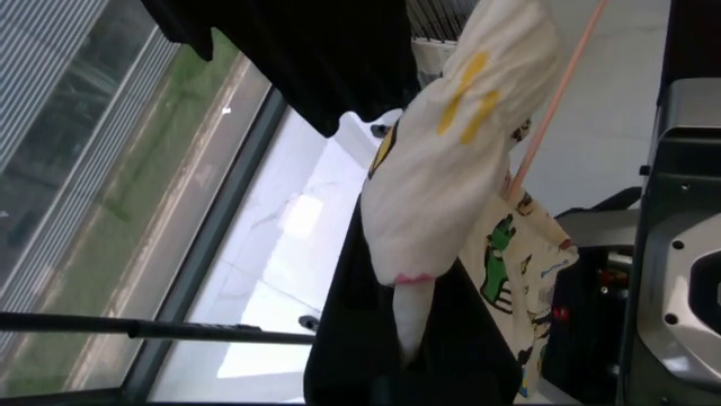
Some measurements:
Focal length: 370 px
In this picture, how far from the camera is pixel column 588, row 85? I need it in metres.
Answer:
1.26 m
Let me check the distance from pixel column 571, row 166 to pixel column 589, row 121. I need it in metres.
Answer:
0.17 m
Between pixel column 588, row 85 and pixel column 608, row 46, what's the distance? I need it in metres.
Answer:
0.16 m
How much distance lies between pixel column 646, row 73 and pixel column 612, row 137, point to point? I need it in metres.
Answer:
0.24 m
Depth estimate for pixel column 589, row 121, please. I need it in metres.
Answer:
1.21 m
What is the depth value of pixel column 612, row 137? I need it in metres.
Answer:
1.17 m
